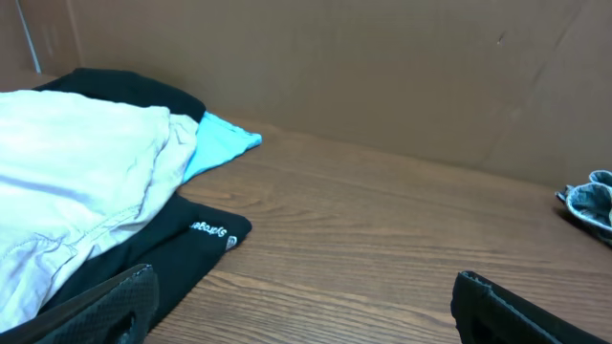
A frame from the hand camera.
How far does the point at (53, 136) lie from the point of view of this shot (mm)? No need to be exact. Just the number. 356
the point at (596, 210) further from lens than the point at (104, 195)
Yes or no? yes
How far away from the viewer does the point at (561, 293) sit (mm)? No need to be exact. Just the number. 371
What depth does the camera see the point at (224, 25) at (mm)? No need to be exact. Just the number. 518
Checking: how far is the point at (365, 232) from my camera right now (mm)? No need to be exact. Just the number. 390
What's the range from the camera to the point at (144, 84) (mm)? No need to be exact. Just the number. 528
